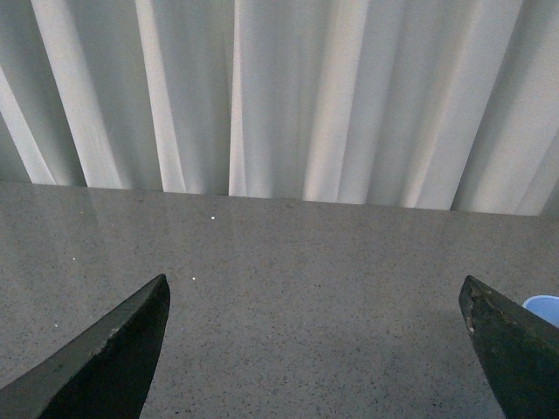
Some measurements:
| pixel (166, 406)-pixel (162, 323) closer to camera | pixel (162, 323) |
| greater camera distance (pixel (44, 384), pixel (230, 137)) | pixel (230, 137) |
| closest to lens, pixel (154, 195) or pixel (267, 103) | pixel (267, 103) |
